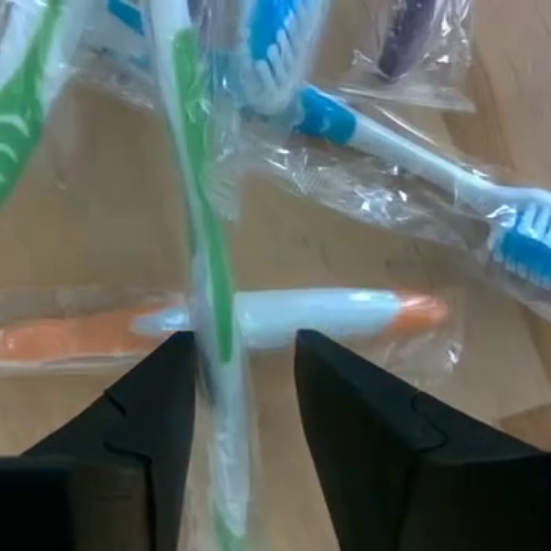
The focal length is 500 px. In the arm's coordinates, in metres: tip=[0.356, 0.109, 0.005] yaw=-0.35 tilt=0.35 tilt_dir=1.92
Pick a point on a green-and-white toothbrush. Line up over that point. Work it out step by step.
Green-and-white toothbrush: pixel (208, 291)
Where the gripper would land: (257, 356)
Gap right in the image ≈ -0.011 m
Gap up in the image ≈ 0.014 m
Image right, in the arm's axes = (cos(yaw), sin(yaw)) = (cos(-0.35), sin(-0.35)) = (0.939, -0.343)
Image up, in the arm's axes = (-sin(yaw), cos(yaw)) = (0.343, 0.939)
Move = gap right · image right + gap up · image up = -0.011 · (0.939, -0.343) + 0.014 · (0.343, 0.939) = (-0.006, 0.017) m
Target = tip + move = (0.356, 0.109) + (-0.006, 0.017) = (0.350, 0.126) m
Distance to move = √((-0.006)² + 0.017²) = 0.018 m
Lined up already (within 0.02 m)? 0.018 < 0.02, so yes
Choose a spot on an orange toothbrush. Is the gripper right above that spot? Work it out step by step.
Orange toothbrush: pixel (104, 329)
Where the gripper would land: (257, 356)
Gap right in the image ≈ -0.036 m
Gap up in the image ≈ 0.004 m
Image right, in the arm's axes = (cos(yaw), sin(yaw)) = (cos(-0.35), sin(-0.35)) = (0.939, -0.343)
Image up, in the arm's axes = (-sin(yaw), cos(yaw)) = (0.343, 0.939)
Move = gap right · image right + gap up · image up = -0.036 · (0.939, -0.343) + 0.004 · (0.343, 0.939) = (-0.032, 0.016) m
Target = tip + move = (0.356, 0.109) + (-0.032, 0.016) = (0.324, 0.125) m
Distance to move = √((-0.032)² + 0.016²) = 0.036 m
Lined up (within 0.02 m)? 0.036 ≥ 0.02, so no
